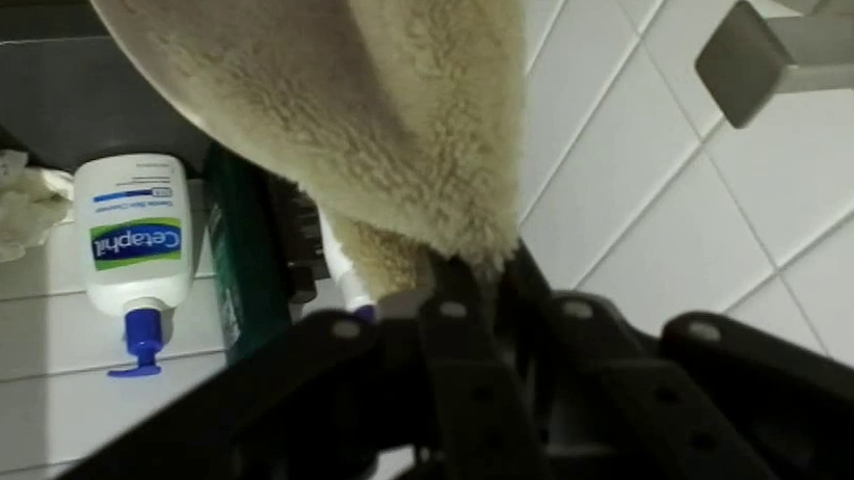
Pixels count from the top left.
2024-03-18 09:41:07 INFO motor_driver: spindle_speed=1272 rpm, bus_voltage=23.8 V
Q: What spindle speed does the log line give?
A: 1272 rpm
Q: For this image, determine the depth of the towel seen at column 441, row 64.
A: The towel seen at column 441, row 64 sits about 13.4 centimetres away.
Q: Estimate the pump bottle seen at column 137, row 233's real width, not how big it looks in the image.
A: My estimate is 9.1 centimetres.
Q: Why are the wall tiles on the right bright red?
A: The wall tiles on the right are white, not red.
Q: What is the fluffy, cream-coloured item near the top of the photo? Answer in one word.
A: Towel
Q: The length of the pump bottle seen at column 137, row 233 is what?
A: 19.9 centimetres end to end.
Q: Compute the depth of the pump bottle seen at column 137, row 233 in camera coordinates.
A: Looks like 67.1 centimetres.
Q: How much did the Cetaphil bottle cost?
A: The photo doesn't show a price, so I can't tell what it cost.
